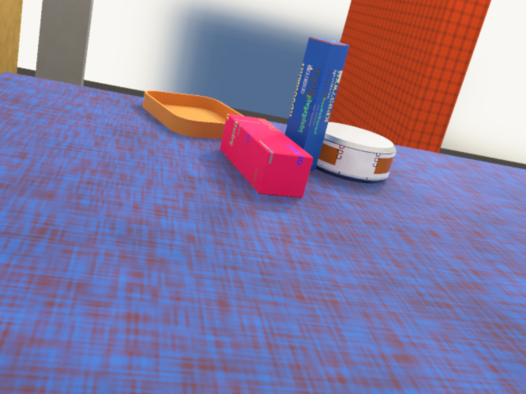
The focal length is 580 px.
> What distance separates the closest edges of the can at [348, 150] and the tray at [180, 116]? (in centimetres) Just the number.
6
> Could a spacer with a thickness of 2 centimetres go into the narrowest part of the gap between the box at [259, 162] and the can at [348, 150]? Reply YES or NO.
YES.
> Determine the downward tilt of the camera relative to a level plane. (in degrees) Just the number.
19
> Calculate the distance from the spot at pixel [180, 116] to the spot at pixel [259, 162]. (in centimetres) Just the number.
13
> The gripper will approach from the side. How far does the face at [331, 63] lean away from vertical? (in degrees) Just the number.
0
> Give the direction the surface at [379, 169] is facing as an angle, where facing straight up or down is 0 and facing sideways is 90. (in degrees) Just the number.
90
